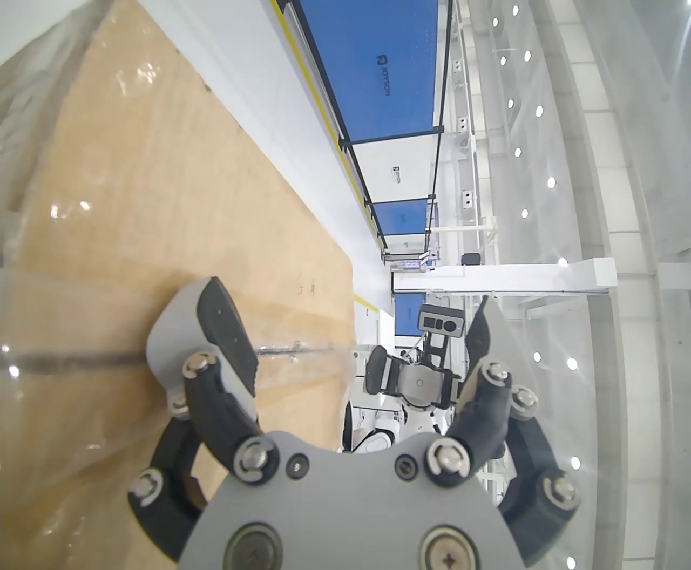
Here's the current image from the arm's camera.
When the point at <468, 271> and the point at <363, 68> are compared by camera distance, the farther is the point at <468, 271>.
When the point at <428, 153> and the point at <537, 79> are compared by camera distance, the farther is the point at <537, 79>.
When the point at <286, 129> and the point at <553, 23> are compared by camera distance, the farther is the point at <553, 23>.
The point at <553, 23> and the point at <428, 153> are 8.72 m apart.
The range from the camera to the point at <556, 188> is 7.74 m.
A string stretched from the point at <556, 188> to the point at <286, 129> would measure 9.21 m.
